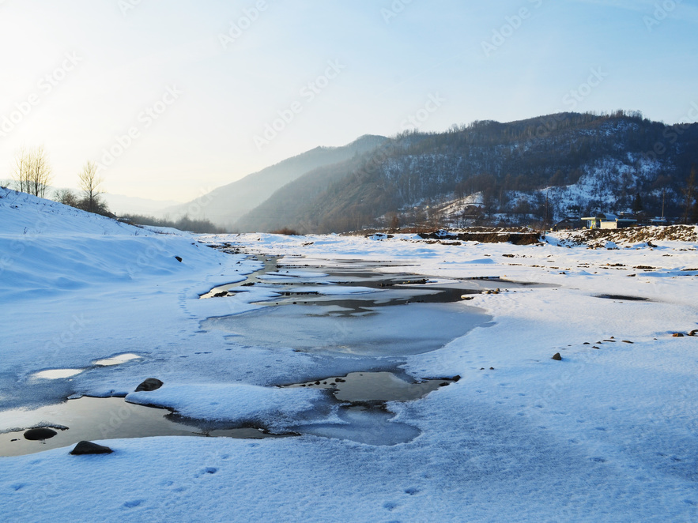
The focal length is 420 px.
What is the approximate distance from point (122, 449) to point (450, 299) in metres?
9.42

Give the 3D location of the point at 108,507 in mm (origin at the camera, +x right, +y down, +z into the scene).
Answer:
(-1408, 1444, 2439)

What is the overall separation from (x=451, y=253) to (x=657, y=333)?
26.1 meters

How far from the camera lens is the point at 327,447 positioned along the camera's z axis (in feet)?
11.1

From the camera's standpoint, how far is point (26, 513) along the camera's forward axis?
93.0 inches

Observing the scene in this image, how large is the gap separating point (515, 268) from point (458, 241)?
73.9ft

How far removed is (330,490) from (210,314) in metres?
6.87

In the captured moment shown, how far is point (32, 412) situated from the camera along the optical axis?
13.1 feet

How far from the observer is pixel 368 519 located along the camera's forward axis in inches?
95.3

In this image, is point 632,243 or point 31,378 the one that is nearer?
point 31,378

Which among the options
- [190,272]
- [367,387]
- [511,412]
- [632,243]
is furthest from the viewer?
[632,243]

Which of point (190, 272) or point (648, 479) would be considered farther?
point (190, 272)

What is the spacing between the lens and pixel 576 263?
23290mm

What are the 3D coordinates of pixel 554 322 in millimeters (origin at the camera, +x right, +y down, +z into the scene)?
(3871, 1159, 7935)

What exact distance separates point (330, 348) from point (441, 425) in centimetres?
289

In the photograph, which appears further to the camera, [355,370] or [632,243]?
[632,243]

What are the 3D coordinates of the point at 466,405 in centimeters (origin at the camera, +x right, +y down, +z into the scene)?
(120, 147, 428)

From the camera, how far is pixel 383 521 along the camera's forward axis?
241cm

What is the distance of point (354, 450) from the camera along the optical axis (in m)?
3.34

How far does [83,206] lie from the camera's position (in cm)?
4523

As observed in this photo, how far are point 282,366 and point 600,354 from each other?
435 cm

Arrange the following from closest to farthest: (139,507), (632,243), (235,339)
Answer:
1. (139,507)
2. (235,339)
3. (632,243)

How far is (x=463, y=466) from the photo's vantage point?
3106 mm
